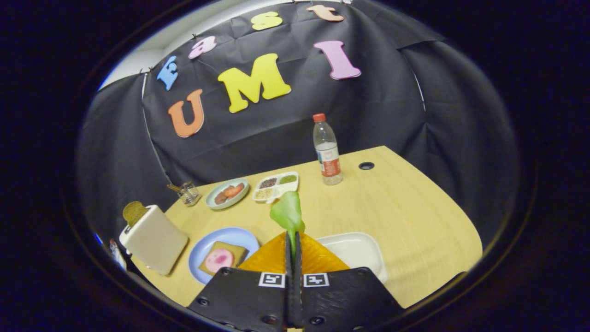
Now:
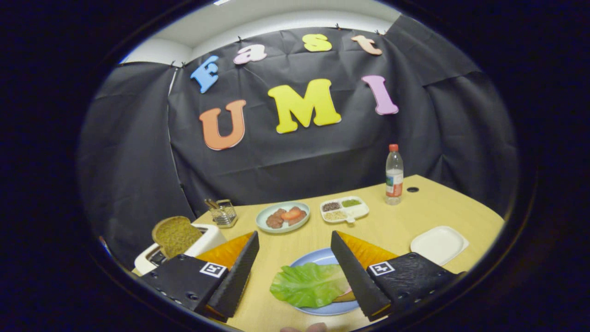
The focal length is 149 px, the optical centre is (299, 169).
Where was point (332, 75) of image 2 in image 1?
[280, 48]
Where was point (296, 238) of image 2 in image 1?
[227, 214]
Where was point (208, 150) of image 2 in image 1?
[179, 139]
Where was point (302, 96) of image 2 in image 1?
[249, 74]
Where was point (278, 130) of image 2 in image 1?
[231, 110]
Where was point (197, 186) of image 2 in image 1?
[177, 171]
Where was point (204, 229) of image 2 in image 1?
[149, 209]
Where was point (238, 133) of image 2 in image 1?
[200, 119]
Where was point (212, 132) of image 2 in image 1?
[180, 122]
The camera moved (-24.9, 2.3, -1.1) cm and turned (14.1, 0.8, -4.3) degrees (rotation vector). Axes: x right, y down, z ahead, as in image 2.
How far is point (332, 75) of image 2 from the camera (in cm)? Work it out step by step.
Same point in image 1: (280, 48)
Lens distortion: too large to triangulate
Depth ≈ 67.3 cm
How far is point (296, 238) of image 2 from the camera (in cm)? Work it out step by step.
Same point in image 1: (227, 214)
Lens distortion: too large to triangulate
Depth ≈ 38.3 cm
